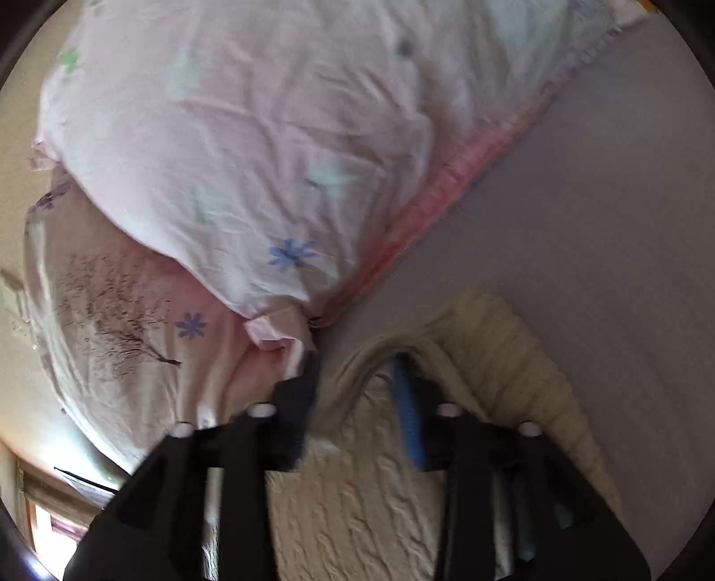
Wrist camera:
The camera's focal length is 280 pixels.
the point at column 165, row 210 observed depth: 10.5 centimetres.
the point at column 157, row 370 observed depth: 18.5 centimetres.
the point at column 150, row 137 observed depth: 7.8 centimetres.
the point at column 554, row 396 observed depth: 7.2 centimetres.
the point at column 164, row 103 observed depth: 6.9 centimetres.
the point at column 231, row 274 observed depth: 14.3 centimetres.
